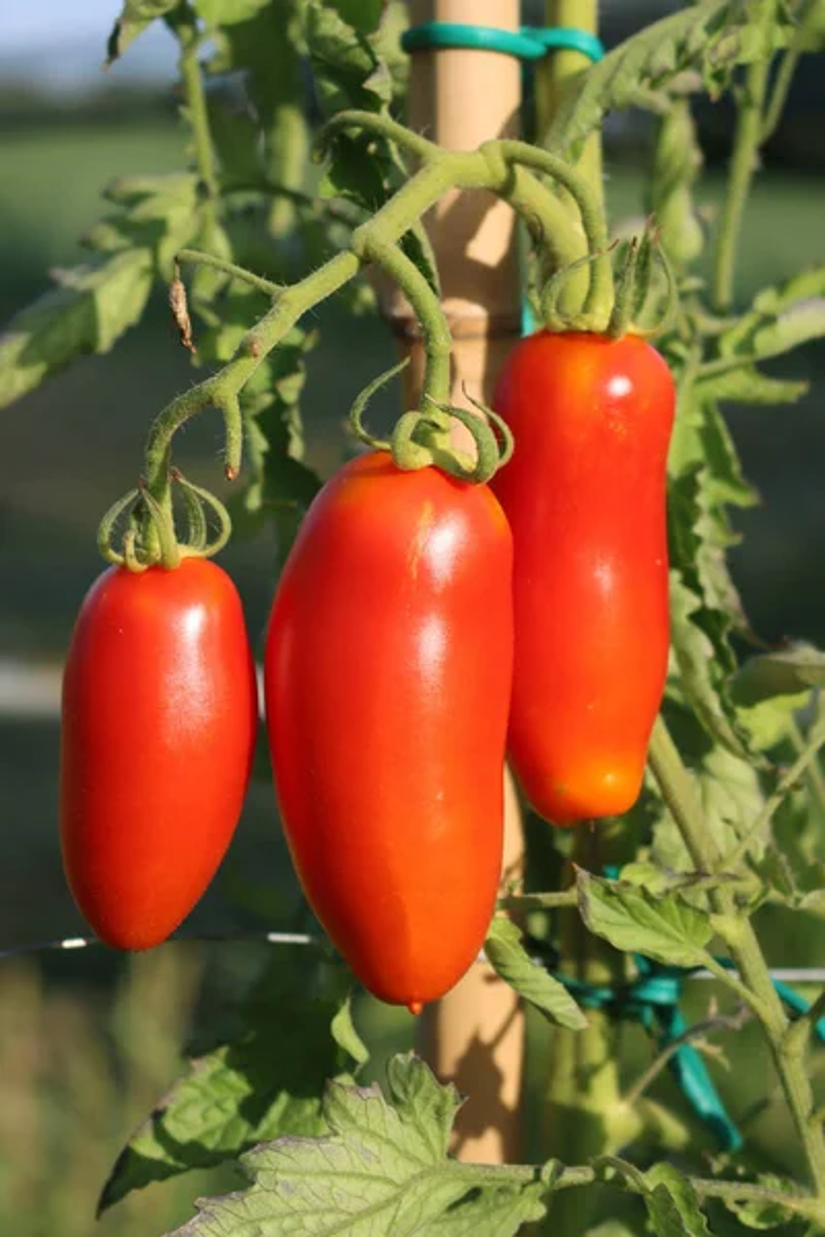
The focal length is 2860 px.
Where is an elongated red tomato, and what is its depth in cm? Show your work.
Pixel: (397, 720)
Edges: (384, 452), (401, 1000)
Size in pixels = √((401 − 384)² + (1000 − 452)²) = 548 px
True size ≈ 9.9 cm
Distance from the camera = focal length × true size ÷ size in pixels = 2860 × 9.9 ÷ 548 = 51.7 cm
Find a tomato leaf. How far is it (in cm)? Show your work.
Pixel: (240, 1087)
Edges: (100, 1211), (337, 998)
Size in pixels = √((337 − 100)² + (1211 − 998)²) = 319 px
True size ≈ 7.2 cm
Distance from the camera = focal length × true size ÷ size in pixels = 2860 × 7.2 ÷ 319 = 64.6 cm
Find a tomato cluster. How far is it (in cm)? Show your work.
Pixel: (390, 679)
Edges: (81, 908), (669, 438)
Size in pixels = √((669 − 81)² + (908 − 438)²) = 753 px
True size ≈ 13.8 cm
Distance from the camera = focal length × true size ÷ size in pixels = 2860 × 13.8 ÷ 753 = 52.4 cm
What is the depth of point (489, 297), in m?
0.612
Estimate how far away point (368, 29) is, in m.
0.591
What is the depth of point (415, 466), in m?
0.517
